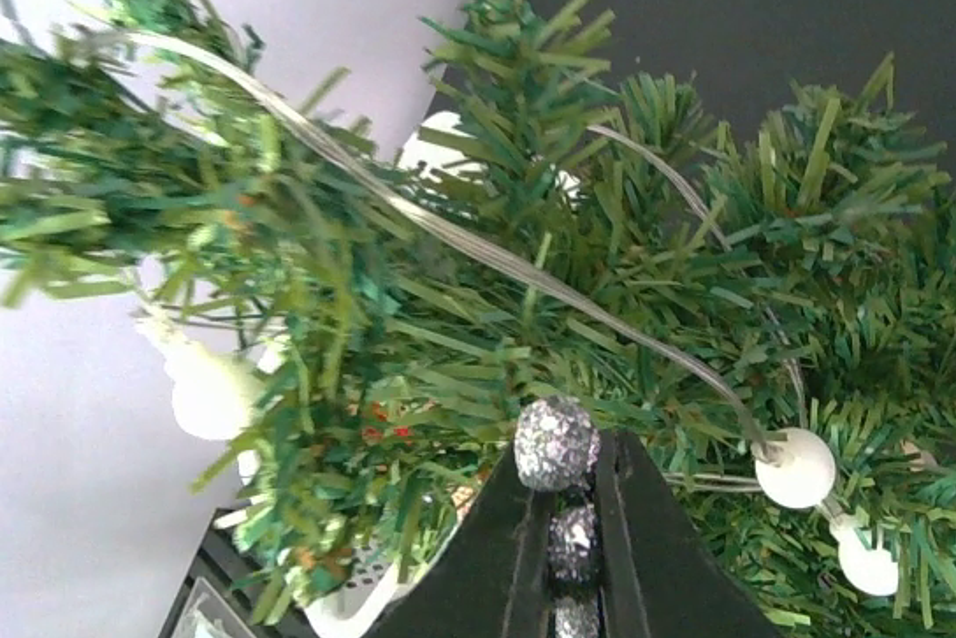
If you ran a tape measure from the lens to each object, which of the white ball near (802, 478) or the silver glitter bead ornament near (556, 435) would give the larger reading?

The white ball.

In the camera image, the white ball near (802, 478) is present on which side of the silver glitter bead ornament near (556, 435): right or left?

Right.

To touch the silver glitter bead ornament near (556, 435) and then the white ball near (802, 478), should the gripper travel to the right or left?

Right.

